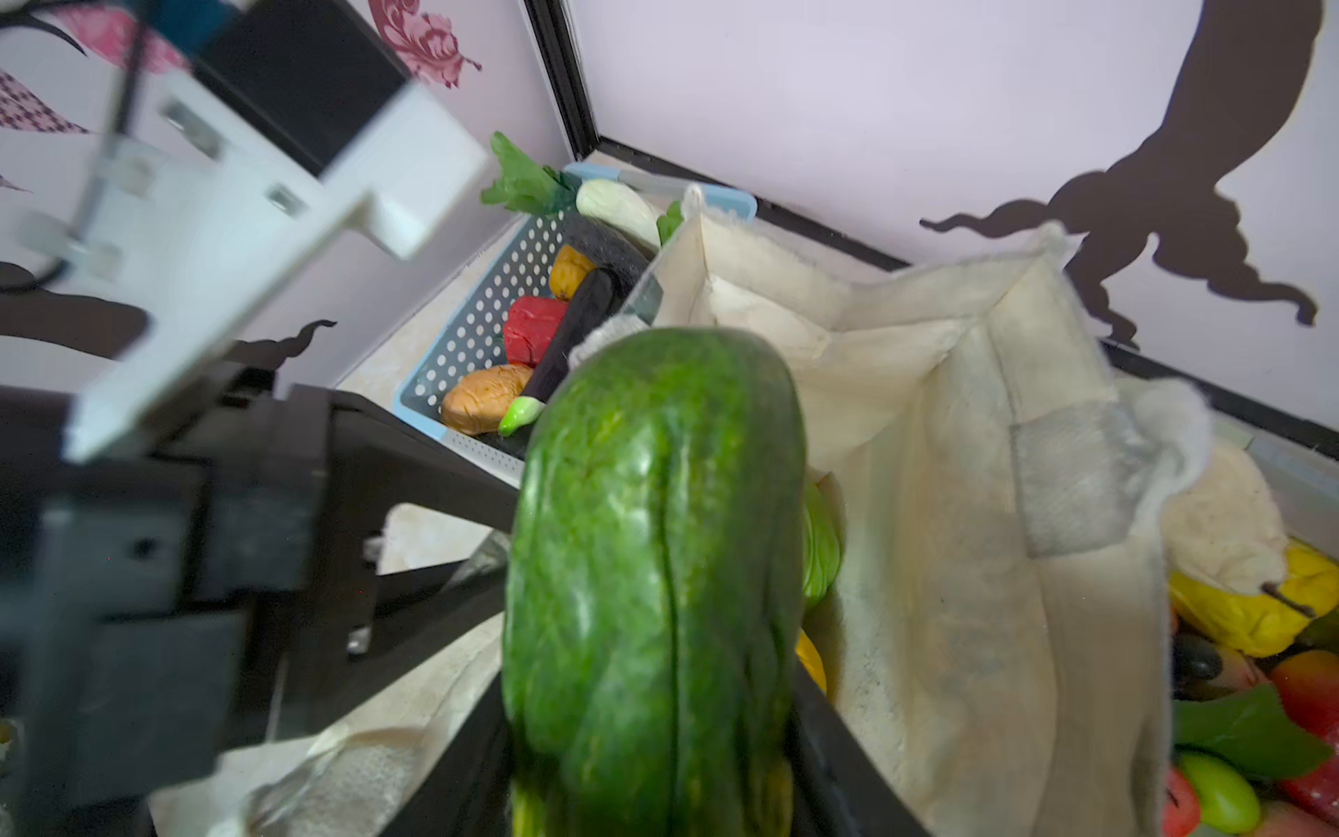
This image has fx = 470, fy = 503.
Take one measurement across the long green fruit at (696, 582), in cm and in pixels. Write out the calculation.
Physical span ≈ 4.5 cm
Opposite edges: (507, 580), (802, 584)
Apparent span = √((802 - 507)² + (584 - 580)²) = 295 px
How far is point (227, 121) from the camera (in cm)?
8.6
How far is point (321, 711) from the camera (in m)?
0.106
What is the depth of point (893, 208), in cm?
45.7
